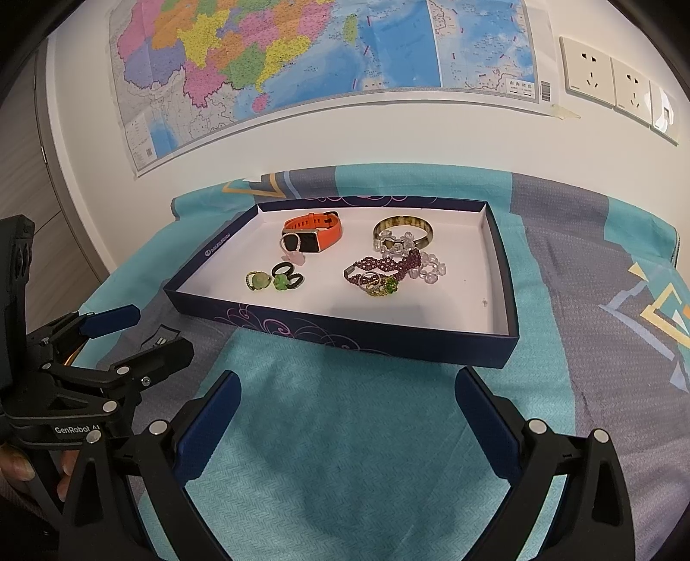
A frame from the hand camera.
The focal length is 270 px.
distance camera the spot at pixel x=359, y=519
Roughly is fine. The spot at pixel x=359, y=519 has a depth from the camera of 95 mm.
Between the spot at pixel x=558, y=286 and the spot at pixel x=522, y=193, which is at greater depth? Of the spot at pixel x=558, y=286 and the spot at pixel x=522, y=193, the more remote from the camera is the spot at pixel x=522, y=193.
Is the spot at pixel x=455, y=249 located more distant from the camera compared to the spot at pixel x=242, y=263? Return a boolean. false
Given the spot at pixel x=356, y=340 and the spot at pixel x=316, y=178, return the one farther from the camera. Checking the spot at pixel x=356, y=340 against the spot at pixel x=316, y=178, the farther from the camera turns out to be the spot at pixel x=316, y=178.
